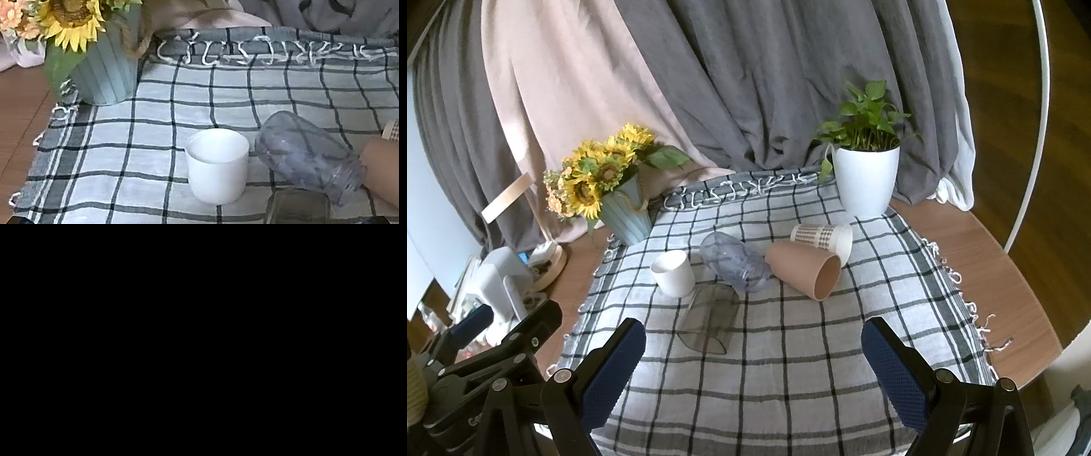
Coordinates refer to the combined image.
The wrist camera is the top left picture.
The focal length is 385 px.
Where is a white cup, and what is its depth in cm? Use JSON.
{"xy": [216, 164], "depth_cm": 37.8}
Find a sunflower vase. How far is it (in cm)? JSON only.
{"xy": [102, 61], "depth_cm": 52.4}
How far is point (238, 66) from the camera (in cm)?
65.1
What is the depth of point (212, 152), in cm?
41.7
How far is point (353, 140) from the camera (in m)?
0.494
